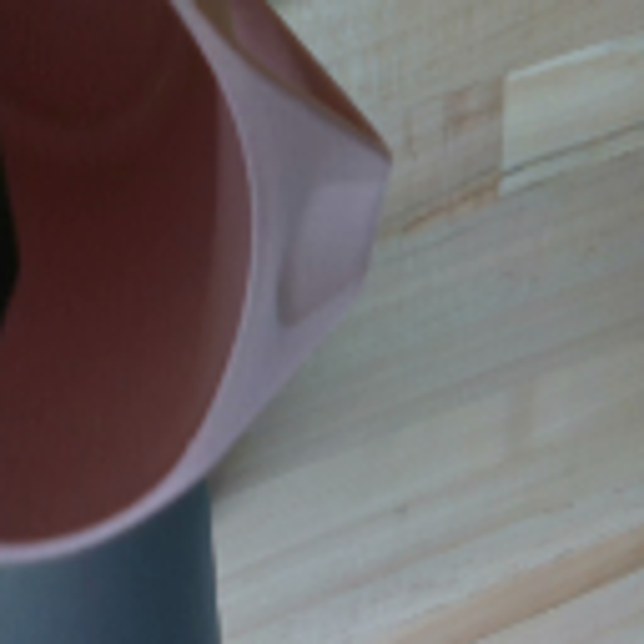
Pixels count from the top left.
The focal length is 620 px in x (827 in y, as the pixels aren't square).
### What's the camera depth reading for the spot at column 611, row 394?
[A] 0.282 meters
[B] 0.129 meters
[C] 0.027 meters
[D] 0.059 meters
[A] 0.282 meters

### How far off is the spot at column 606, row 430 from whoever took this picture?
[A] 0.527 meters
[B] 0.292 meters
[B] 0.292 meters

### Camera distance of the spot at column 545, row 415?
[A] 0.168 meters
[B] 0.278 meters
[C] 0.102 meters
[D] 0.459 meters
[B] 0.278 meters

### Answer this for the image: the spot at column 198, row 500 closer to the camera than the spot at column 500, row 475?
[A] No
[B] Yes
[B] Yes

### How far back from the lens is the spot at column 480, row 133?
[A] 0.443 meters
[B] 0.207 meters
[B] 0.207 meters

